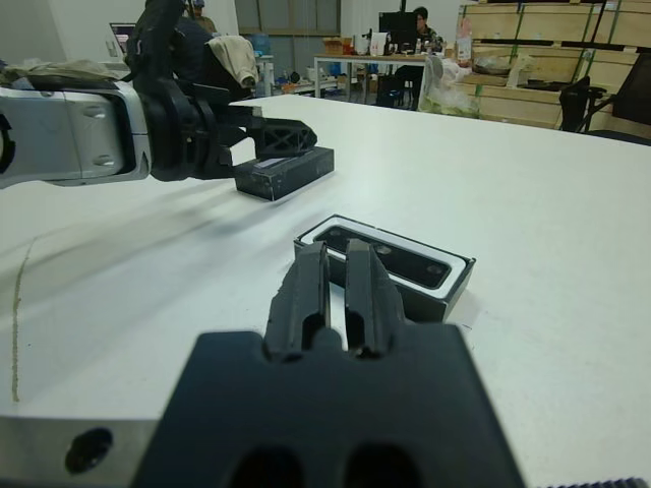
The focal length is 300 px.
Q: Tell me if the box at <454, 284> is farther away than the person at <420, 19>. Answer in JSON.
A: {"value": false}
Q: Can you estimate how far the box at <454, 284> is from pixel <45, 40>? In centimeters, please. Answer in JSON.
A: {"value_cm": 358.7}
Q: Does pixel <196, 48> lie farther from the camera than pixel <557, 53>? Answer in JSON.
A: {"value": false}
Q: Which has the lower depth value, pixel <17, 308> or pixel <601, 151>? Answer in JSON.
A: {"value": "pixel <17, 308>"}
